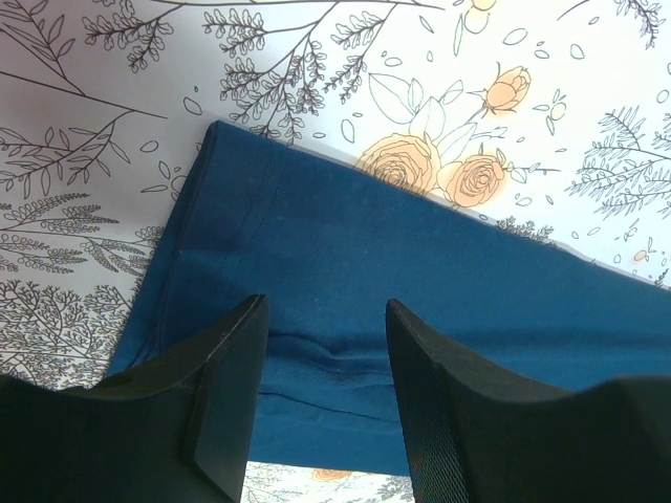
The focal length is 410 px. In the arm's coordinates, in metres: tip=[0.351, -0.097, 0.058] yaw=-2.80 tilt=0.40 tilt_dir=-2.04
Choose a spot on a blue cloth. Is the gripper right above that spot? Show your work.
Blue cloth: at (285, 224)
Spot straight below the gripper: (299, 251)
Gap right in the picture ≈ -0.005 m
Gap up in the picture ≈ 0.015 m
Picture right, in the arm's axes = (cos(yaw), sin(yaw)) = (cos(-2.80), sin(-2.80)) = (-0.942, -0.335)
Picture up, in the arm's axes = (-sin(yaw), cos(yaw)) = (0.335, -0.942)
Move = gap right × picture right + gap up × picture up = -0.005 × (-0.942, -0.335) + 0.015 × (0.335, -0.942) = (0.010, -0.012) m
Target = tip + move = (0.351, -0.097) + (0.010, -0.012) = (0.361, -0.109) m
Distance to move = √(0.010² + (-0.012)²) = 0.016 m
Lined up (within 0.02 m)? 0.016 < 0.02, so yes
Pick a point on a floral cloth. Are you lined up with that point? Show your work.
Floral cloth: at (516, 112)
Spot straight below the gripper: (299, 251)
Gap right in the picture ≈ 0.095 m
Gap up in the picture ≈ 0.052 m
Picture right, in the arm's axes = (cos(yaw), sin(yaw)) = (cos(-2.80), sin(-2.80)) = (-0.942, -0.335)
Picture up, in the arm's axes = (-sin(yaw), cos(yaw)) = (0.335, -0.942)
Move = gap right × picture right + gap up × picture up = 0.095 × (-0.942, -0.335) + 0.052 × (0.335, -0.942) = (-0.072, -0.081) m
Target = tip + move = (0.351, -0.097) + (-0.072, -0.081) = (0.279, -0.178) m
Distance to move = √((-0.072)² + (-0.081)²) = 0.108 m
Lined up (within 0.02 m)? 0.108 ≥ 0.02, so no
